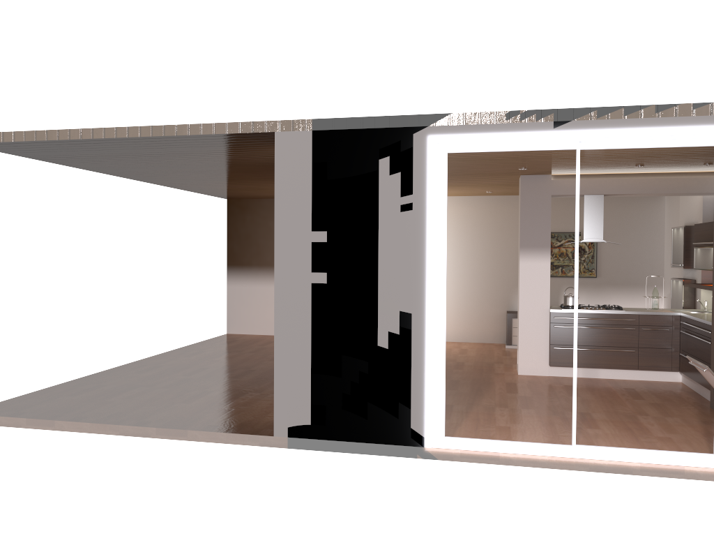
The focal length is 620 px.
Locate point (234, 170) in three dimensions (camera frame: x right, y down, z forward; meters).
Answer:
(-1.59, -1.27, 8.05)

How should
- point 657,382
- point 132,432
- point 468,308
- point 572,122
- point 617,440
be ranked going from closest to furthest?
point 572,122 < point 617,440 < point 132,432 < point 657,382 < point 468,308

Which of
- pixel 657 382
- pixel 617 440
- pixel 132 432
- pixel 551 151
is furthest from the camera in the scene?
pixel 657 382

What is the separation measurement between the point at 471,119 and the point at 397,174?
29.8 inches

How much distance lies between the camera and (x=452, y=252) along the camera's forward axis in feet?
37.6

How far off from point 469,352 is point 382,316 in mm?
5324

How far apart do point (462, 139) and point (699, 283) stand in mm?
5042

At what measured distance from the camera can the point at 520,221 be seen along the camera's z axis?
835cm

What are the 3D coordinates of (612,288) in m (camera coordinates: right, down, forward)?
(4.50, 0.36, 10.89)

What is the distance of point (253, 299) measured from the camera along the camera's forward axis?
12321mm

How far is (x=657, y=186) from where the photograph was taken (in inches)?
314

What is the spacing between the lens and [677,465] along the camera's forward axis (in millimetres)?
4811

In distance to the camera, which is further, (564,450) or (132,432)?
(132,432)

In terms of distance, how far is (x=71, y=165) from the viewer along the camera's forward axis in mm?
7687

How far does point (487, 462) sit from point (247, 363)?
480 centimetres

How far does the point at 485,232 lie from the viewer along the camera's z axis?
11333 mm

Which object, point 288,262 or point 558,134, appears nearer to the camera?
point 558,134

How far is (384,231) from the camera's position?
526cm

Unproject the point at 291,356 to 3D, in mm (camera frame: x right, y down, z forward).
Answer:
(-582, 779, 5461)

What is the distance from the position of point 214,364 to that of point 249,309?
3.38 m

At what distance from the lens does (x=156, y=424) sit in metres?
5.87

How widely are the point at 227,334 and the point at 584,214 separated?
23.7ft
